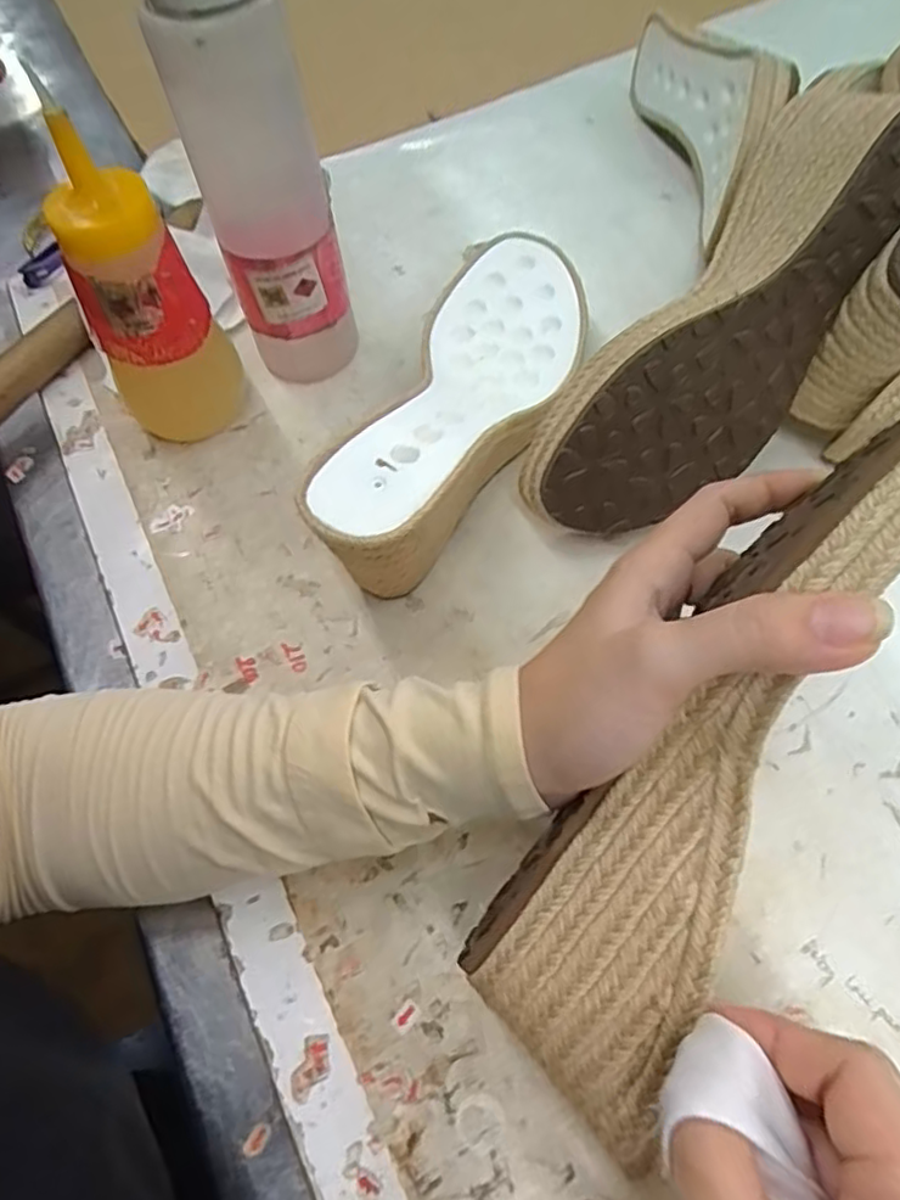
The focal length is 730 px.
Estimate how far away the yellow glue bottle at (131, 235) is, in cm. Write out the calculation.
Edge pixels: (25, 61), (211, 436)
Real size ≈ 20.2 cm
Apparent size = √((211 - 25)² + (436 - 61)²) = 419 px
Depth = focal length × real size / apparent size = 730 × 20.2 / 419 = 35.2 cm
